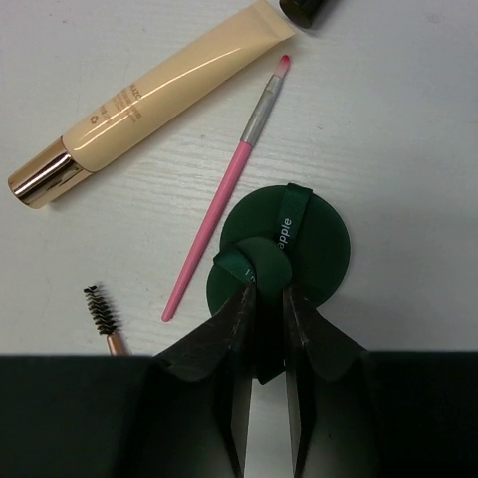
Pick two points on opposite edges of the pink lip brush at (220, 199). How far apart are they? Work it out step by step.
True size ≈ 11.8 cm
Edge pixels: (163, 321), (288, 57)
Size in the image = √((288 − 163)² + (321 − 57)²) = 292 px
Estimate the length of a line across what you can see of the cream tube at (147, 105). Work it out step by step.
True size ≈ 1.9 cm
Edge pixels: (132, 83), (162, 125)
Size in the image = √((162 − 132)² + (125 − 83)²) = 52 px
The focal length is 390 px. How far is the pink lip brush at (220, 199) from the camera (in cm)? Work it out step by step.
Depth = focal length × true size / size in the image = 390 × 11.8 / 292 = 15.8 cm
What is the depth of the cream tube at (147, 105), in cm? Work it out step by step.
Depth = focal length × true size / size in the image = 390 × 1.9 / 52 = 14.2 cm
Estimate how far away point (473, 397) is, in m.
0.031
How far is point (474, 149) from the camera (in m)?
0.150
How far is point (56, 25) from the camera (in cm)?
16.6
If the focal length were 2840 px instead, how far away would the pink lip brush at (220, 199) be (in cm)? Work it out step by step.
Depth = focal length × true size / size in the image = 2840 × 11.8 / 292 = 114.8 cm
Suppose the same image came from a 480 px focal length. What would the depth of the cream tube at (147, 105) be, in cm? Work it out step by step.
Depth = focal length × true size / size in the image = 480 × 1.9 / 52 = 17.5 cm
